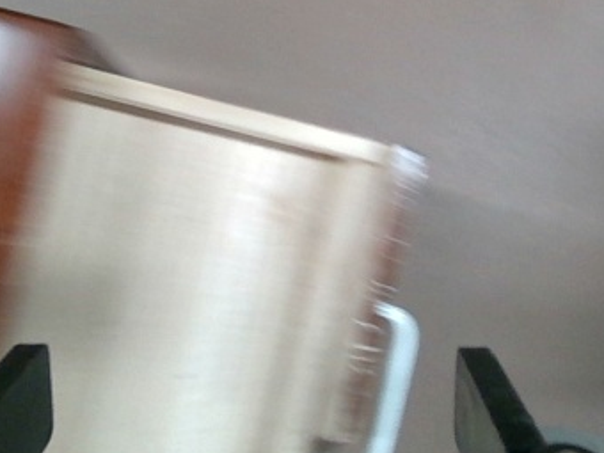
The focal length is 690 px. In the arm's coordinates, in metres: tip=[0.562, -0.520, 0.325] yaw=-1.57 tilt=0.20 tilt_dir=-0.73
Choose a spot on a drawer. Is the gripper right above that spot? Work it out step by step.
Drawer: pixel (205, 311)
Spot straight below the gripper: (227, 267)
Error right in the image ≈ -0.013 m
Error up in the image ≈ -0.022 m
Image right, in the arm's axes = (cos(yaw), sin(yaw)) = (cos(-1.57), sin(-1.57)) = (0.001, -1.000)
Image up, in the arm's axes = (-sin(yaw), cos(yaw)) = (1.000, 0.001)
Move = error right × image right + error up × image up = -0.013 × (0.001, -1.000) + (-0.022) × (1.000, 0.001) = (-0.022, 0.013) m
New position = tip + move = (0.562, -0.520) + (-0.022, 0.013) = (0.540, -0.507) m
Length of the move = √((-0.022)² + 0.013²) = 0.026 m
Lined up (within 0.02 m)? 0.026 ≥ 0.02, so no
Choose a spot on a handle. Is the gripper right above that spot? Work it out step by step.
Handle: pixel (397, 402)
Spot straight below the gripper: (227, 267)
Error right in the image ≈ 0.125 m
Error up in the image ≈ -0.121 m
Image right, in the arm's axes = (cos(yaw), sin(yaw)) = (cos(-1.57), sin(-1.57)) = (0.001, -1.000)
Image up, in the arm's axes = (-sin(yaw), cos(yaw)) = (1.000, 0.001)
Move = error right × image right + error up × image up = 0.125 × (0.001, -1.000) + (-0.121) × (1.000, 0.001) = (-0.121, -0.125) m
New position = tip + move = (0.562, -0.520) + (-0.121, -0.125) = (0.441, -0.645) m
Length of the move = √((-0.121)² + (-0.125)²) = 0.174 m
Lined up (within 0.02 m)? 0.174 ≥ 0.02, so no
